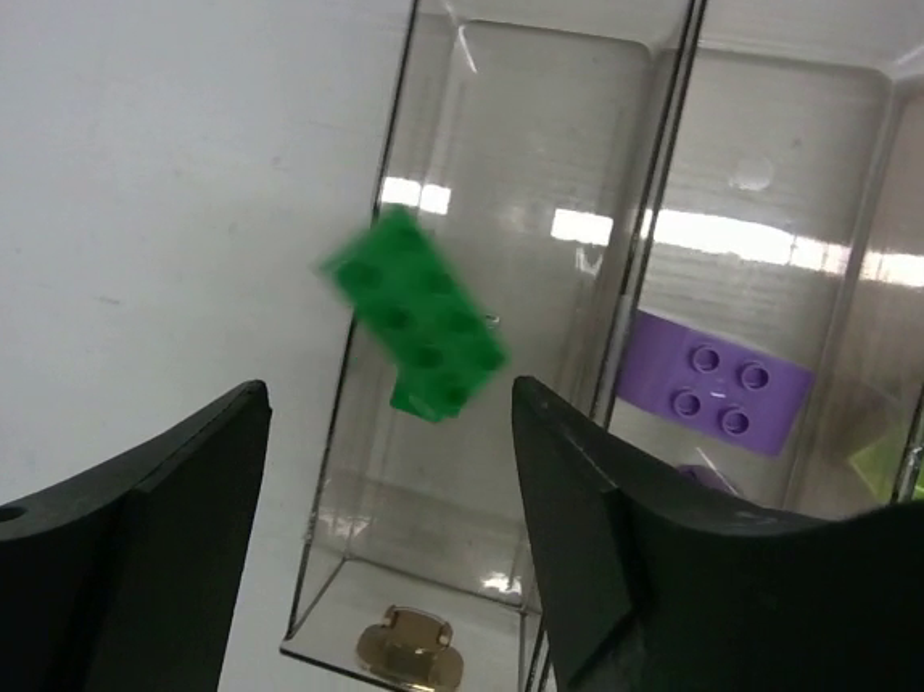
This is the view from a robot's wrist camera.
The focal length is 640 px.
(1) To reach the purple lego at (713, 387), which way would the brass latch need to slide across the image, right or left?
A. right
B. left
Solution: A. right
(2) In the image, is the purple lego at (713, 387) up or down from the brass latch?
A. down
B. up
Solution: B. up
